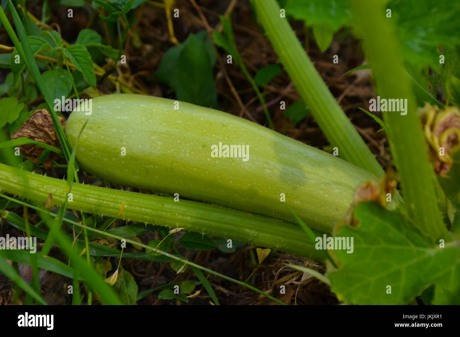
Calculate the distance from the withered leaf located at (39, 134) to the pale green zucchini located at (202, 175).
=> Close to 117 mm.
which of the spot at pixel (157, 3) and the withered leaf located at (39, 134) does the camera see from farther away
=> The farther one is the spot at pixel (157, 3).
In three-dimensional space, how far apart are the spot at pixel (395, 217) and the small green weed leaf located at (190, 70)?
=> I get 239 mm.
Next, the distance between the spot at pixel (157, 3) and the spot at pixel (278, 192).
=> Somewhere around 252 mm.
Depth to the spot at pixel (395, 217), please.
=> Depth: 337 mm.
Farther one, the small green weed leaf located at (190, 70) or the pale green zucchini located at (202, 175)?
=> The small green weed leaf is the farther one.
